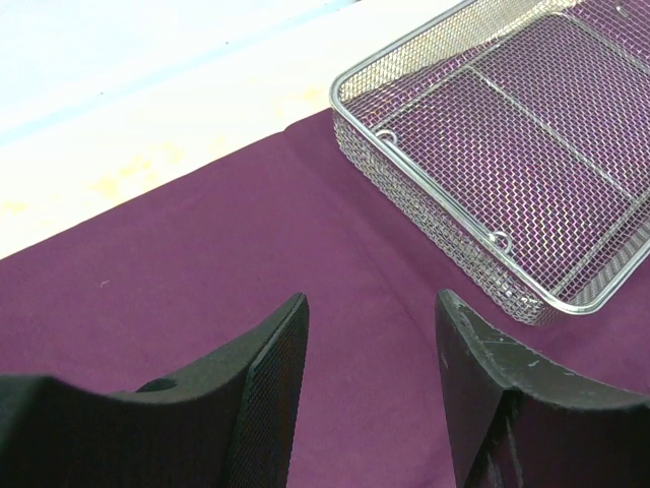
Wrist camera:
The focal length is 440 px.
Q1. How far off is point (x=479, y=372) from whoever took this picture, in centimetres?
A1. 8.1 cm.

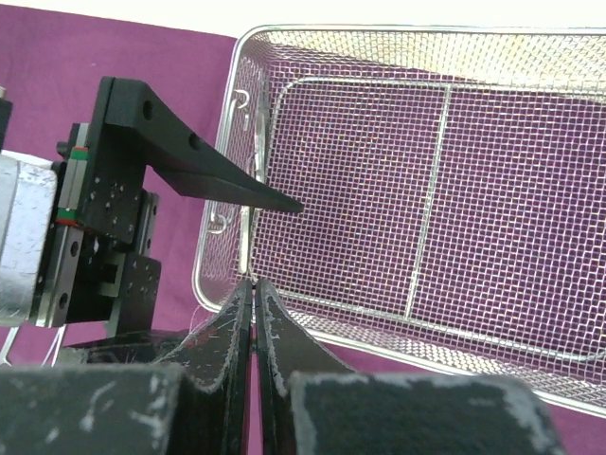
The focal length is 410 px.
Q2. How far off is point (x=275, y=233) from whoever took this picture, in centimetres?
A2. 40.0 cm.

